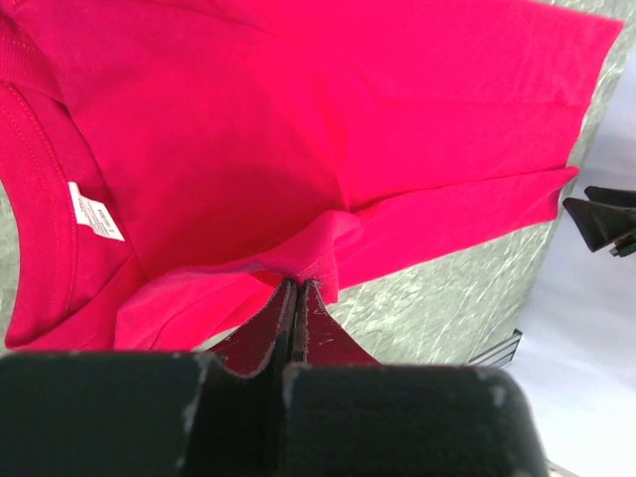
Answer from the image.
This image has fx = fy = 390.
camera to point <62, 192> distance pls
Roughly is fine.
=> The camera sees point <62, 192> at a depth of 21 cm.
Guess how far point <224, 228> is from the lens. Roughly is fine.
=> The z-distance from the camera to point <224, 228> is 28 cm.
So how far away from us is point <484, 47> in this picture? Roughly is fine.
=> The z-distance from the camera to point <484, 47> is 36 cm.
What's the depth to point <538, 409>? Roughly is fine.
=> Point <538, 409> appears at a camera distance of 79 cm.
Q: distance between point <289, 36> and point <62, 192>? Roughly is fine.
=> The 3D distance between point <289, 36> and point <62, 192> comes to 16 cm.
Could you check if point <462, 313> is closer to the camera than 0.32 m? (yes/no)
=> no
